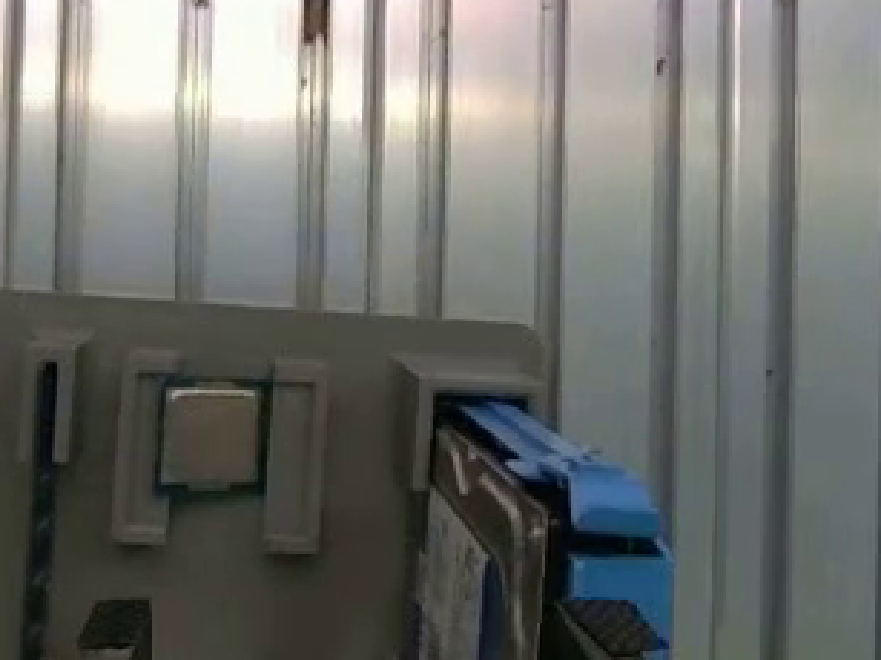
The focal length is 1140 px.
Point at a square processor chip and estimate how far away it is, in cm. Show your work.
Position in the image: (208, 437)
Edges: (209, 385), (209, 492)
Size in pixels = 492 − 385 = 107 px
Real size ≈ 3.4 cm
Depth = focal length × real size ÷ size in pixels = 1140 × 3.4 ÷ 107 = 36.2 cm
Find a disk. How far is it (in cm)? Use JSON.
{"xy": [472, 604], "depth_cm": 27.4}
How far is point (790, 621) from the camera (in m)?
0.380
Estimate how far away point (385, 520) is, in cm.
36.7
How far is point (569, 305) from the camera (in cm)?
38.1
